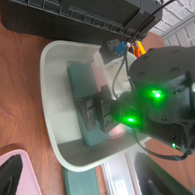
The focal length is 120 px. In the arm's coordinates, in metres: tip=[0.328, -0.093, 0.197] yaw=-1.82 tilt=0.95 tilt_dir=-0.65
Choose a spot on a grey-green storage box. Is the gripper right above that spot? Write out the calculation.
Grey-green storage box: at (44, 82)
Spot straight below the gripper: (34, 148)
Error right in the picture ≈ -0.008 m, ignoring height (the point only appears right of the landing spot because of the viewpoint)
Error up in the picture ≈ 0.108 m
Picture right, in the arm's axes = (cos(yaw), sin(yaw)) = (cos(-1.82), sin(-1.82)) = (-0.247, -0.969)
Picture up, in the arm's axes = (-sin(yaw), cos(yaw)) = (0.969, -0.247)
Move = error right × picture right + error up × picture up = -0.008 × (-0.247, -0.969) + 0.108 × (0.969, -0.247) = (0.107, -0.019) m
Goal = tip + move = (0.328, -0.093) + (0.107, -0.019) = (0.435, -0.112) m
Length of the move = √(0.107² + (-0.019)²) = 0.109 m
Lined up (within 0.02 m)? 0.109 ≥ 0.02, so no
